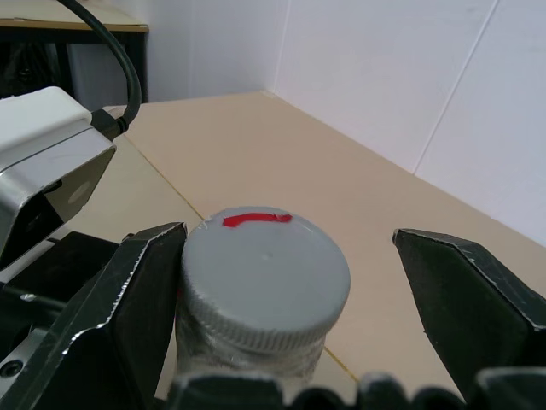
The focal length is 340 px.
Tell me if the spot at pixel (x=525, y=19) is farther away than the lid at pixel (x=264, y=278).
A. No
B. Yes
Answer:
B. Yes
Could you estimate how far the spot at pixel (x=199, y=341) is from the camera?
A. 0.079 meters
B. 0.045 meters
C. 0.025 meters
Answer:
A. 0.079 meters
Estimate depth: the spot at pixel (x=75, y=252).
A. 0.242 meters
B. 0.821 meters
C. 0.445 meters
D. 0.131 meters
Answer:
D. 0.131 meters
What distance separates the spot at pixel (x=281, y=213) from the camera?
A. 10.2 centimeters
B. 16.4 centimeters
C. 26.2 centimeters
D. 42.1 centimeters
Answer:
A. 10.2 centimeters
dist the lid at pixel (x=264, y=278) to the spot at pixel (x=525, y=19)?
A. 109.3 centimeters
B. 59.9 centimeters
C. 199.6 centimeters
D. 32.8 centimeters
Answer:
B. 59.9 centimeters
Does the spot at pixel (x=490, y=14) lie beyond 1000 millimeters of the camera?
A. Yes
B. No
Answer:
B. No
